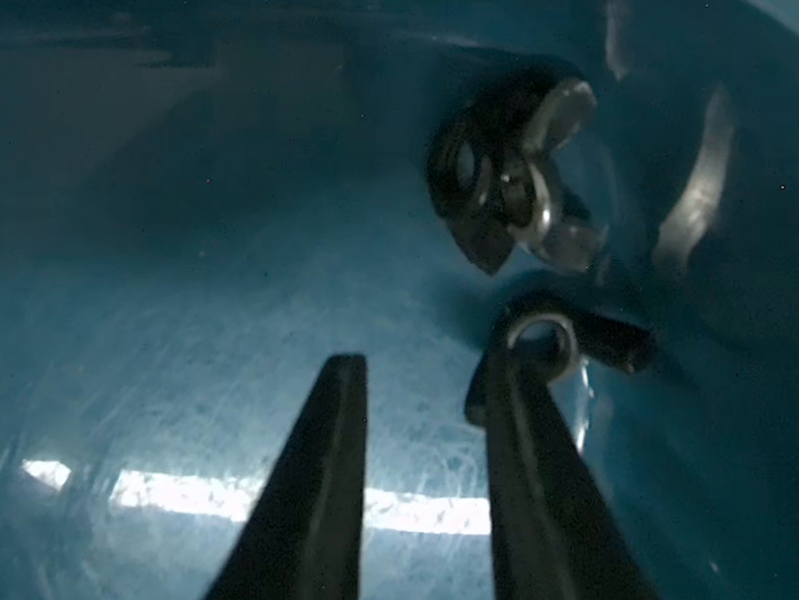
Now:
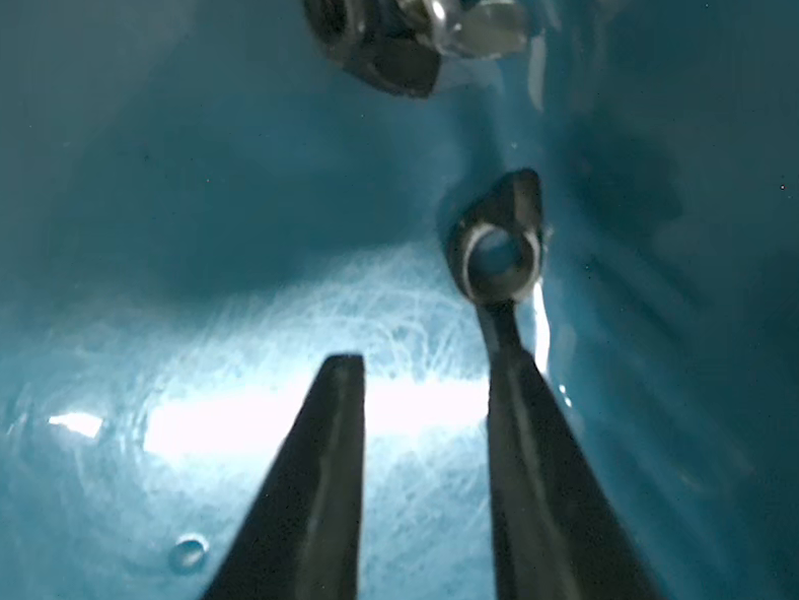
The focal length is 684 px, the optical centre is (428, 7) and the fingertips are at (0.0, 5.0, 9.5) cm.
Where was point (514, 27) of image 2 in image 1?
[587, 252]
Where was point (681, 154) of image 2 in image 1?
[737, 353]
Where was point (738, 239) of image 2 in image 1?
[783, 438]
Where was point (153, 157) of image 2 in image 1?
[268, 276]
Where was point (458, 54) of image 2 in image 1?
[538, 257]
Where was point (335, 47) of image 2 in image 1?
[443, 203]
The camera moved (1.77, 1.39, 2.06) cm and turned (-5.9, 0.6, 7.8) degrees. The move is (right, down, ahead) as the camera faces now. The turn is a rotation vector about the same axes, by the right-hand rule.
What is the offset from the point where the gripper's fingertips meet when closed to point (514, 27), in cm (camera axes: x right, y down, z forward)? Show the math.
Match in image 1: (587, 252)
Lens distortion: small, but non-square pixels can throw off triangulation
Depth by eye ≈ 10.7 cm
Right of the camera = (x − centre x) × depth ÷ focal length = (514 − 428) × 10.7 ÷ 684 = 1.3 cm
Down from the camera = (y − centre y) × depth ÷ focal length = (27 − 7) × 10.7 ÷ 684 = 0.3 cm
Offset = (right, down, depth) − fingertips = (1.3, 0.3, 10.7) − (0.0, 5.0, 9.5) = (1.3, -4.7, 1.2) cm
Between the fingers? no
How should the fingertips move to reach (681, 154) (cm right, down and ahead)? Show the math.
Match in image 1: (737, 353)
Lens distortion: small, but non-square pixels can throw off triangulation
Depth by eye ≈ 8.7 cm
Right of the camera = (x − centre x) × depth ÷ focal length = (681 − 428) × 8.7 ÷ 684 = 3.2 cm
Down from the camera = (y − centre y) × depth ÷ focal length = (154 − 7) × 8.7 ÷ 684 = 1.9 cm
Offset = (right, down, depth) − fingertips = (3.2, 1.9, 8.7) − (0.0, 5.0, 9.5) = (3.2, -3.1, -0.8) cm
Between the fingers? no
